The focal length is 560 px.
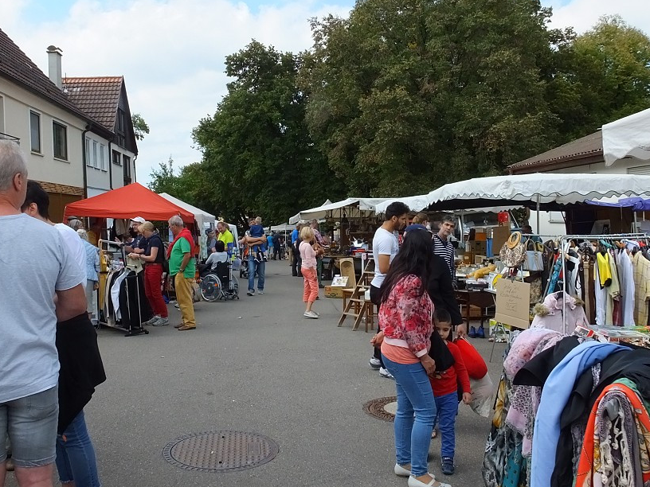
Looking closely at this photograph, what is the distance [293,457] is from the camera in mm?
4297

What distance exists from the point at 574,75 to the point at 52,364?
31.2 metres

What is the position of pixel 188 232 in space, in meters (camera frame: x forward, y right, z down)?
(10.01, -2.45, -0.20)

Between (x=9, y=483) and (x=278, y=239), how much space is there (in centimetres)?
4266

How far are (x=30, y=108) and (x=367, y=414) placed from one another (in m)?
18.1

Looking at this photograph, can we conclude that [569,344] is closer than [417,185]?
Yes

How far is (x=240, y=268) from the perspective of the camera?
1763cm

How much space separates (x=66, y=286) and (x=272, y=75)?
33963mm

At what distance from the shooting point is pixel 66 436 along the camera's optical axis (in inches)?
123

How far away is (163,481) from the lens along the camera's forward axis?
3.90 meters

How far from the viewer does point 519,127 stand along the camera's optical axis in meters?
20.7

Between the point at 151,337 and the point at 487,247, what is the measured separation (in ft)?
28.4

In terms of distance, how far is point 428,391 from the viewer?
3691 millimetres

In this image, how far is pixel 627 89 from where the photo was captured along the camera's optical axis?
31.1 m

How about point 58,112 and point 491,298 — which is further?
point 58,112

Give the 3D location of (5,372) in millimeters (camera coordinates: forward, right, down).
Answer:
(2254, -1282, 515)

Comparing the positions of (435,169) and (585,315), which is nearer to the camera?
(585,315)

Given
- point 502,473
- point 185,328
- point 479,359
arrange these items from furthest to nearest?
point 185,328, point 479,359, point 502,473

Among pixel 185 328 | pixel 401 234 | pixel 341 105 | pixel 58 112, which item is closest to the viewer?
pixel 401 234

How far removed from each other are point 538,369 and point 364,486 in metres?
1.85

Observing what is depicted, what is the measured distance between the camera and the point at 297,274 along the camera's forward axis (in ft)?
73.6

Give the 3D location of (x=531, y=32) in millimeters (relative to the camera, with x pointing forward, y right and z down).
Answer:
(22576, 8443, -8647)

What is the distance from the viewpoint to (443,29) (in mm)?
22665
